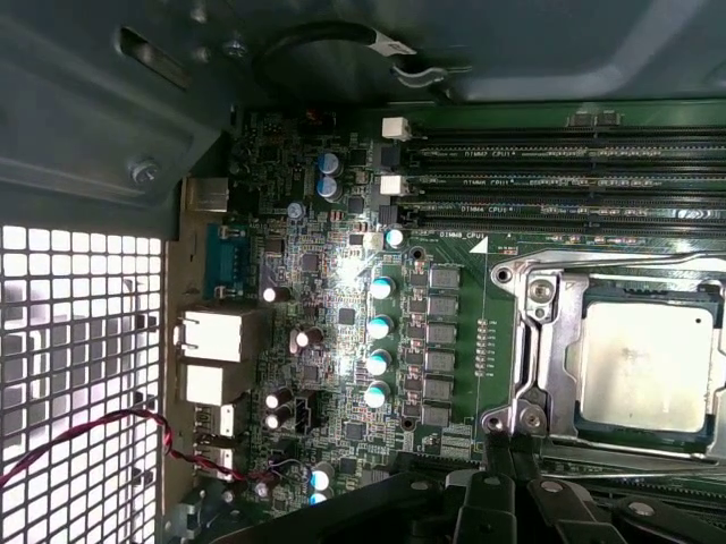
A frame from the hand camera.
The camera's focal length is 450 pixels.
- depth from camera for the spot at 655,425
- approx. 149 millimetres
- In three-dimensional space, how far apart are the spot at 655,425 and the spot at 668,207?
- approx. 74 millimetres
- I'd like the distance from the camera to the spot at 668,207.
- approx. 151 millimetres
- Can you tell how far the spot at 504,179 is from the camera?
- approx. 163 millimetres
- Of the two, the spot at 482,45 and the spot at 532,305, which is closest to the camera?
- the spot at 482,45
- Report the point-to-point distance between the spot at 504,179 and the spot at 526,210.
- approx. 14 millimetres
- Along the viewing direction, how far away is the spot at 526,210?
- approx. 162 millimetres
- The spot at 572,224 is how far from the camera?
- approx. 159 millimetres
